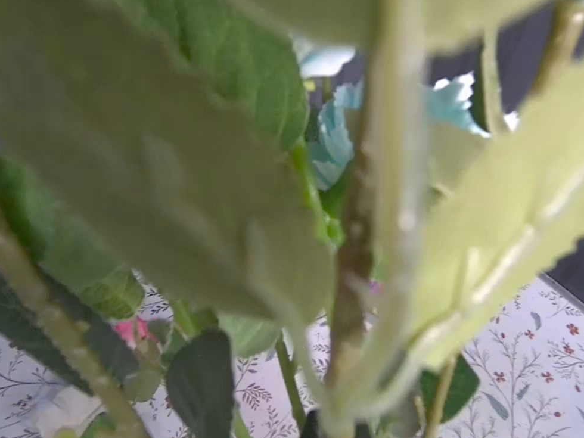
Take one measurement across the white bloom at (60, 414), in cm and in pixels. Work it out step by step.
True size ≈ 4.2 cm
Edges: (43, 401), (83, 432)
Apparent size = √((83 − 43)² + (432 − 401)²) = 51 px
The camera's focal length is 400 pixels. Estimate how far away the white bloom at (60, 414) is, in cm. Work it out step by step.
Distance = focal length × true size ÷ apparent size = 400 × 4.2 ÷ 51 = 32.9 cm
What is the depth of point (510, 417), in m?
0.454
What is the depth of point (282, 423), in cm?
41.8
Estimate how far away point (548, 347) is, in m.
0.526
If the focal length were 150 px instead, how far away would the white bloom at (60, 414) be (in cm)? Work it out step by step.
Distance = focal length × true size ÷ apparent size = 150 × 4.2 ÷ 51 = 12.4 cm
